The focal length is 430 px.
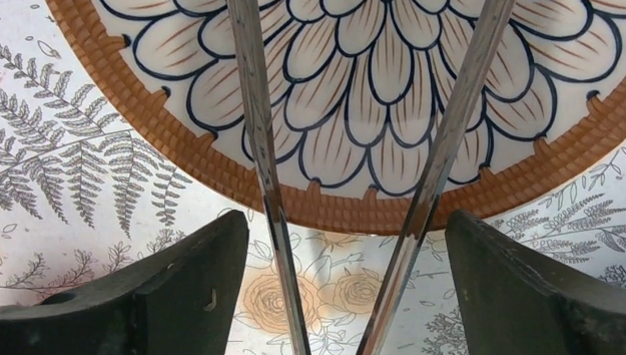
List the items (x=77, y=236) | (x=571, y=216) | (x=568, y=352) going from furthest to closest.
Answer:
(x=77, y=236) → (x=571, y=216) → (x=568, y=352)

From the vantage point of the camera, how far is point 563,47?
5.52 inches

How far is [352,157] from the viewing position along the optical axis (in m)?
0.165

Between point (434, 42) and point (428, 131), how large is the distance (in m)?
0.033

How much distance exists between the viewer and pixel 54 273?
23.6 cm

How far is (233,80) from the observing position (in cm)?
16.1

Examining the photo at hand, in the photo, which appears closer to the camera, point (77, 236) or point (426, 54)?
point (426, 54)

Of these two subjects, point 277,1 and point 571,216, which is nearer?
point 277,1

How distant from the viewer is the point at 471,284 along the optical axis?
118 millimetres

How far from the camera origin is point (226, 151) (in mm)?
159

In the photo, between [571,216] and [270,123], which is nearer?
[270,123]

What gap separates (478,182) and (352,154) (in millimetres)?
48

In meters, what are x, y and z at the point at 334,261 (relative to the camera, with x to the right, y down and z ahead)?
(0.011, 0.041, 0.212)

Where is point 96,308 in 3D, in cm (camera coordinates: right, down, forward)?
(-3.4, 2.1, 7.1)

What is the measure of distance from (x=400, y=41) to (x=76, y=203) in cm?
16.7

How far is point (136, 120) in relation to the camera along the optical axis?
0.149 m

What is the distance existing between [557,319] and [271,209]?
10.6 cm

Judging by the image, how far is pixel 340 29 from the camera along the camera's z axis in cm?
15.4

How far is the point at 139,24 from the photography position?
0.484 feet

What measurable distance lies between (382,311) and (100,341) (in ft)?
0.567

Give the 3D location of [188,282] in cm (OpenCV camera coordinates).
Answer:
(-2.8, 2.3, 10.0)

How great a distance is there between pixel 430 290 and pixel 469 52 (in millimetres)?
120

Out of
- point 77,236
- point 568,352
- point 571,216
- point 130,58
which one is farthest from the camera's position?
point 77,236
